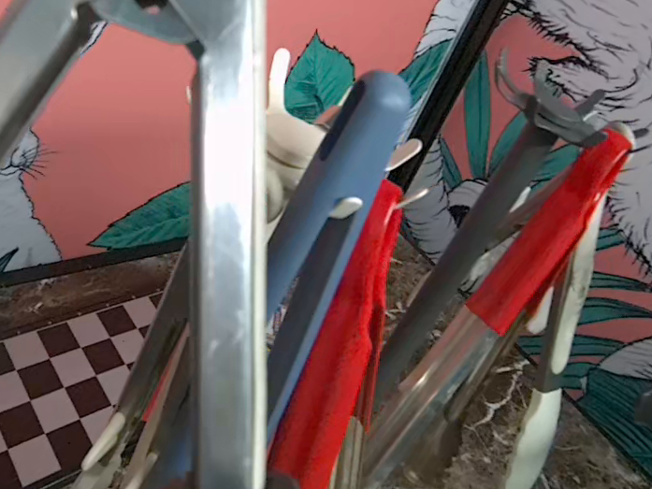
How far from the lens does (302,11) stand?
73.8 centimetres

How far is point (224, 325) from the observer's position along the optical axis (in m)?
0.083

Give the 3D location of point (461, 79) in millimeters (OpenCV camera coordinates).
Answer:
(201, -246, 1001)

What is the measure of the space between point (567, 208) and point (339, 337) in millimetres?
197

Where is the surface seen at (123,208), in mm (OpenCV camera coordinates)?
(-248, -41, 736)

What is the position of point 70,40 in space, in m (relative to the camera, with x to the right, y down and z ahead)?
(-0.034, -0.025, 0.077)

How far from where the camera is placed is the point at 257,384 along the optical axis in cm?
8.5

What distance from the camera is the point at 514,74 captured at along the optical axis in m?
0.955

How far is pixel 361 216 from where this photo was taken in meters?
0.199

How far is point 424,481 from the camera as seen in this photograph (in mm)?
702

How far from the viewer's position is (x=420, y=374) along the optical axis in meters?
0.408

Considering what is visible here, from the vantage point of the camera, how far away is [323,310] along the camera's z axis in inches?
8.45

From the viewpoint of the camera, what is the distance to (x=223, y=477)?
3.29 inches

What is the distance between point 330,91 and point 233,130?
0.812 m

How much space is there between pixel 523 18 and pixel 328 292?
0.836 meters

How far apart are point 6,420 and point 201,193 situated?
0.510 meters

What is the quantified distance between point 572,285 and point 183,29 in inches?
14.78

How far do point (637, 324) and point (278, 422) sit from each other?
78.5 centimetres
